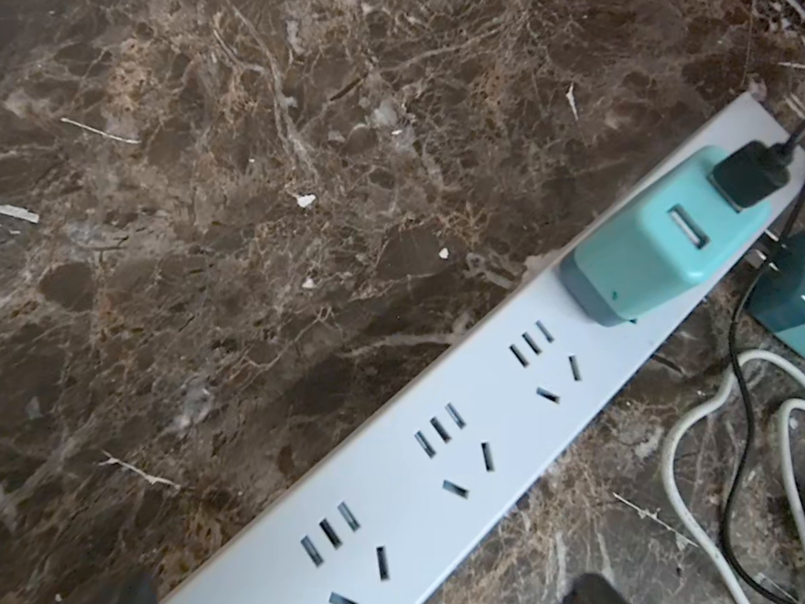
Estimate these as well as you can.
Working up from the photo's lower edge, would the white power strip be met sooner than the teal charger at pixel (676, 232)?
Yes.

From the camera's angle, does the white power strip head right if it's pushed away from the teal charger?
No.

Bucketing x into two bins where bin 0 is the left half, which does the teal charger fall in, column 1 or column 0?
Column 1.

